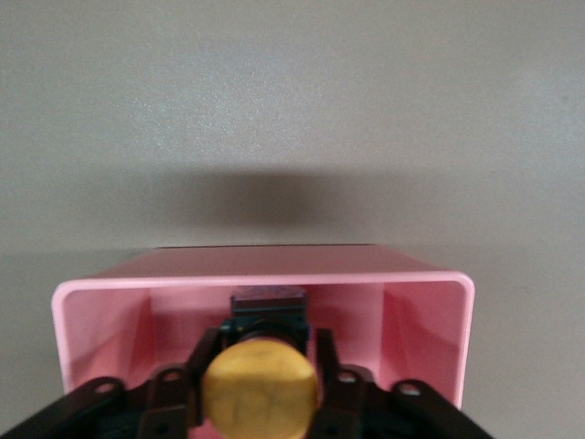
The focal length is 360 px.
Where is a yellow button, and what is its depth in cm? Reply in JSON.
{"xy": [259, 383], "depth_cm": 11.4}
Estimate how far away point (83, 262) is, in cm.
18.2
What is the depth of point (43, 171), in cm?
17.2
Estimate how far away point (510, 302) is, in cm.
21.1
